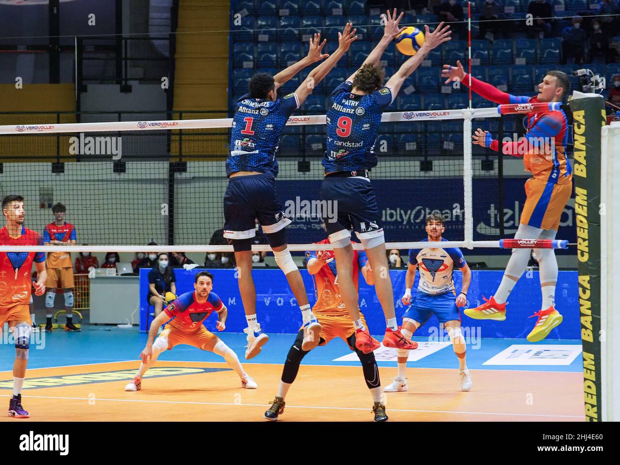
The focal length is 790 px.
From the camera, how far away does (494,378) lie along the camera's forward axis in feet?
40.9

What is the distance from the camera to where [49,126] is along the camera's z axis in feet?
31.1

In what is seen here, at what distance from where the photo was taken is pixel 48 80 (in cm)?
2287

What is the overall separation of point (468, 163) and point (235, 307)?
10394 mm

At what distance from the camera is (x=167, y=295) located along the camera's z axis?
16.9 m

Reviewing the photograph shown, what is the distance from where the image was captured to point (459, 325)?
11364mm

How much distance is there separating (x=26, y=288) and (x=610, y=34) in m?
15.9

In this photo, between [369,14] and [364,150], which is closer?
[364,150]

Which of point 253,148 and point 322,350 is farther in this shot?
point 322,350

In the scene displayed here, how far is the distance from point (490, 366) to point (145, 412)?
648 cm

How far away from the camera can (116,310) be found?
18835 mm

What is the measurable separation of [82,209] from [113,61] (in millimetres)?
5358

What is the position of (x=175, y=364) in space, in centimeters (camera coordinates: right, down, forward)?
(-254, 249, 1482)

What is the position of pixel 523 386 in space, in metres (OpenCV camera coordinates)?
(3.19, 2.30, 11.73)

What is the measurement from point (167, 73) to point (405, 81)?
23.0 ft

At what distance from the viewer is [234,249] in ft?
27.7

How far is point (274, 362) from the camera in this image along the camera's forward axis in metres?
14.7

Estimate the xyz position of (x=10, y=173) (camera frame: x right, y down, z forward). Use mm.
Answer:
(-7273, -1437, 19136)

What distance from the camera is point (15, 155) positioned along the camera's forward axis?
19.4 metres

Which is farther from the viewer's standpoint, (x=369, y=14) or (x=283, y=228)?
(x=369, y=14)

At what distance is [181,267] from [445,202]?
6.48 m
